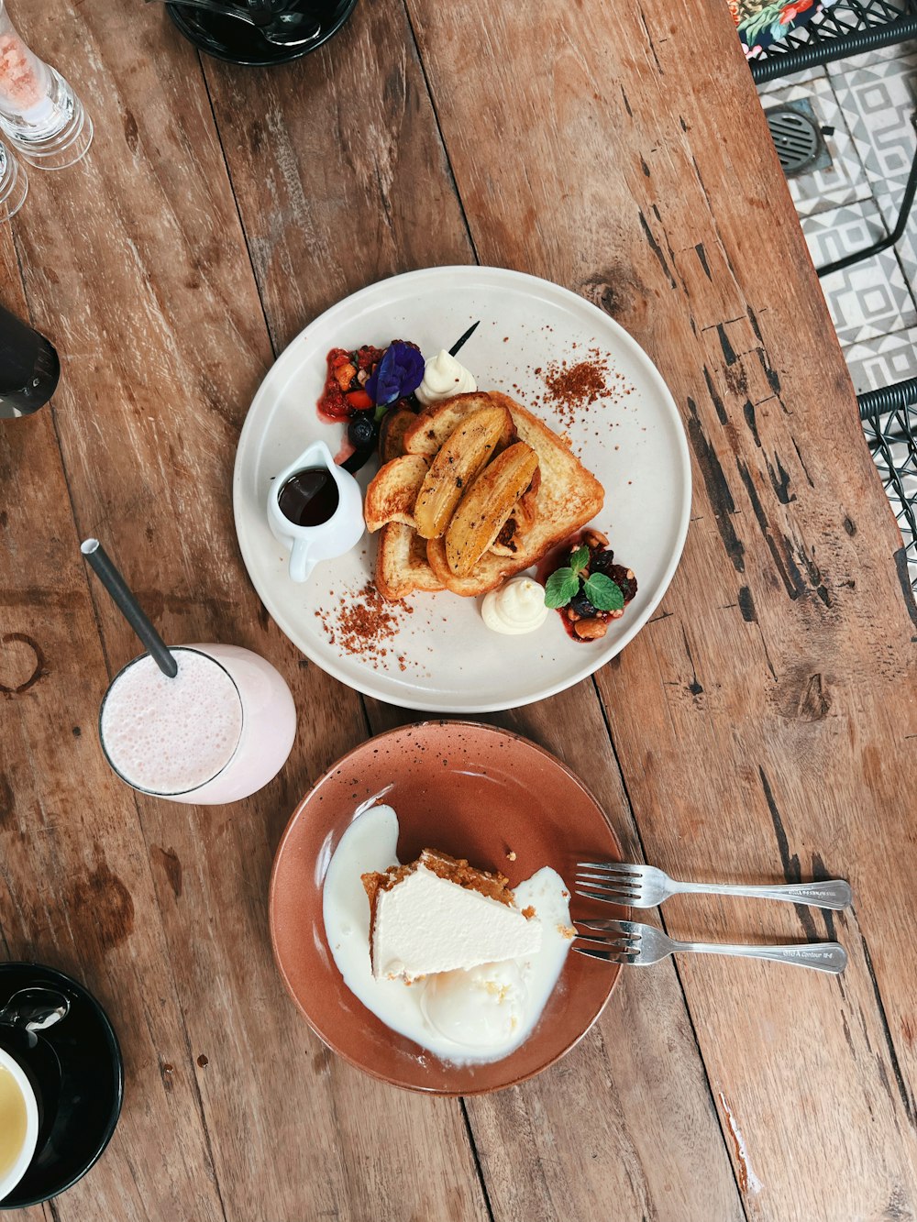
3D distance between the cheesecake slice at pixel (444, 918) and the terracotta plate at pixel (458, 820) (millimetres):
59
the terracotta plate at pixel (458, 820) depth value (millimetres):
694
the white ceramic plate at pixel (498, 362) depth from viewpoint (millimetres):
695
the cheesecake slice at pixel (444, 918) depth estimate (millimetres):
671
